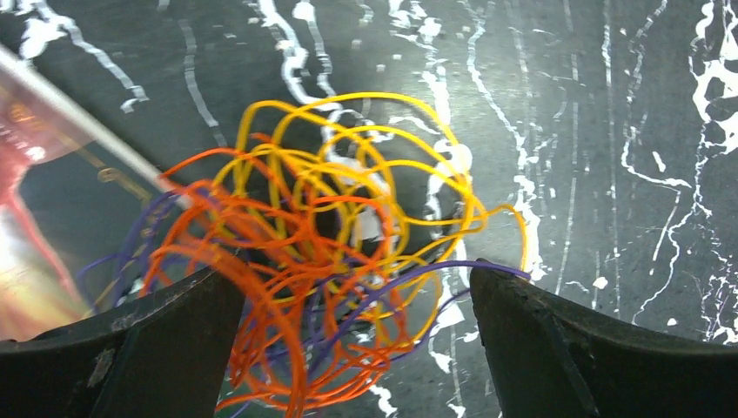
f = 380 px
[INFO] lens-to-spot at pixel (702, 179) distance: 17.9 cm
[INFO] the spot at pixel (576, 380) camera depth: 7.4 cm
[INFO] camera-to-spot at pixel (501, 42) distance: 16.1 cm
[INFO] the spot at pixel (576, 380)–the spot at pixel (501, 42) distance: 13.9 cm
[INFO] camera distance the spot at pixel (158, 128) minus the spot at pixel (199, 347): 6.2 cm
